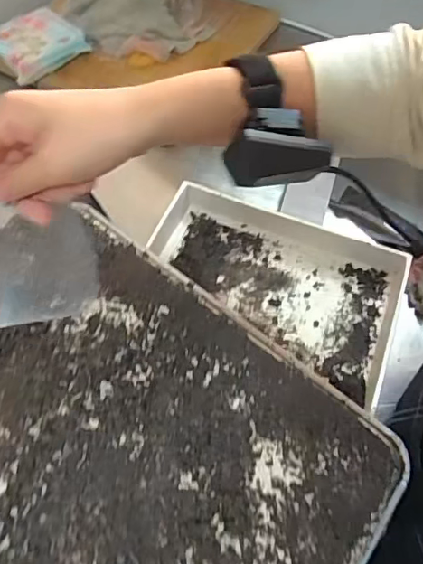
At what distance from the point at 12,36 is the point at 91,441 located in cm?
64.1

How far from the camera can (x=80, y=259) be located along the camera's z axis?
1.370 ft

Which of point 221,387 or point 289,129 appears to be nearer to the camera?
point 289,129

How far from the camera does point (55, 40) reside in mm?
747

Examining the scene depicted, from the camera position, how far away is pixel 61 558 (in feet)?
1.081

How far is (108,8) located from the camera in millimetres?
759

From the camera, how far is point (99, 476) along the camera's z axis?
1.140 ft

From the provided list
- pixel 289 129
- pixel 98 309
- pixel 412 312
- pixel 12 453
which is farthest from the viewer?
pixel 412 312

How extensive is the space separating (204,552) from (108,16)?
731mm

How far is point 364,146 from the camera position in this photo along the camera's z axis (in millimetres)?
374

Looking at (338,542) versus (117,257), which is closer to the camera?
(338,542)

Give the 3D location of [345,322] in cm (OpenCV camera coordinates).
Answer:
(15.1, 4.0, 57.5)

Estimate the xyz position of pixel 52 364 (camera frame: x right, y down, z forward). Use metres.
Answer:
(-0.110, 0.054, 0.381)

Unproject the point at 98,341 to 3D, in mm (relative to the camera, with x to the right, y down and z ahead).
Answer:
(-81, 39, 390)

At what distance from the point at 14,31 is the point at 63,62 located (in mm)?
89

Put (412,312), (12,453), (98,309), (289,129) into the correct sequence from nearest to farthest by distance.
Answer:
1. (289,129)
2. (12,453)
3. (98,309)
4. (412,312)

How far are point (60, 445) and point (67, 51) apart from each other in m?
0.609

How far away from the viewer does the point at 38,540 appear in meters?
0.333

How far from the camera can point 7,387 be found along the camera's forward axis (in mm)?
377

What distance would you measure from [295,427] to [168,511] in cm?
9.4

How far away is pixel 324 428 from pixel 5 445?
0.683 ft

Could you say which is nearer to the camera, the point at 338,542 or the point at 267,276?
the point at 338,542

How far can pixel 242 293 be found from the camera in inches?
23.43
